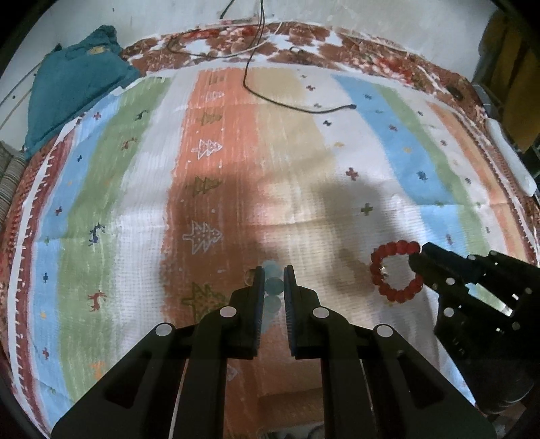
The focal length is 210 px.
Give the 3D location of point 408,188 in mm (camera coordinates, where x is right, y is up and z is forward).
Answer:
(198, 49, 255)

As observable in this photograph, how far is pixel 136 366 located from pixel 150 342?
1.1 centimetres

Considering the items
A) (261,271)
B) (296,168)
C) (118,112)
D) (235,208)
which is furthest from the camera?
(118,112)

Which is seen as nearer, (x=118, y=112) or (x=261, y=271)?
(x=261, y=271)

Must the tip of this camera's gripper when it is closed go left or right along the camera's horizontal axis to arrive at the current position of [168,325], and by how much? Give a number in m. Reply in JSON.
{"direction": "left", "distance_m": 0.039}

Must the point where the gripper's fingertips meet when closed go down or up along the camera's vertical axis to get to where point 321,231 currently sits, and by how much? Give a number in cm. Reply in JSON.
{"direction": "up", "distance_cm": 2.5}

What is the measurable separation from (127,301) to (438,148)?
59.0cm

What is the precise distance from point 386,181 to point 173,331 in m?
0.29

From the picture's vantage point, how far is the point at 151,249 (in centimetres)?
18.7

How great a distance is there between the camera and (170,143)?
0.836ft

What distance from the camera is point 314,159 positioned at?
0.26 meters

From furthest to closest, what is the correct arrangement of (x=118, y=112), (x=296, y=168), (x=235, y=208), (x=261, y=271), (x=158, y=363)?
1. (x=118, y=112)
2. (x=296, y=168)
3. (x=235, y=208)
4. (x=261, y=271)
5. (x=158, y=363)

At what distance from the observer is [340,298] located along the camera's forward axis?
189 mm

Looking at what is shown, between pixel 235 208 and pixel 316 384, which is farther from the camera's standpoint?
pixel 235 208

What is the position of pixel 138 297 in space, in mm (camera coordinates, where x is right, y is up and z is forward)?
(-134, -74, 164)

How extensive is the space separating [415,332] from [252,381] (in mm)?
179

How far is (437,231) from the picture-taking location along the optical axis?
8.78 inches

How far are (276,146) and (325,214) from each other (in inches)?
4.50

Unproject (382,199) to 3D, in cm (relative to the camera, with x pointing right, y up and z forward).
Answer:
(13.8, 2.9, 23.6)

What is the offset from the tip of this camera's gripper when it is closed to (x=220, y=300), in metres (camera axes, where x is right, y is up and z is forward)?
(-0.048, -0.036, 0.045)

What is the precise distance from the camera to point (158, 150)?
0.25 metres

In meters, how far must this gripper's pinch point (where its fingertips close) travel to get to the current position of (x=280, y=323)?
0.07

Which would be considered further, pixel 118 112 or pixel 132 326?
pixel 118 112

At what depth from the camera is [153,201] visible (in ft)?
0.69

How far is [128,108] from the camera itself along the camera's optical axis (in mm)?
296

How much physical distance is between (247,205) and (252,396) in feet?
0.64

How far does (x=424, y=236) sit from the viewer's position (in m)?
0.22
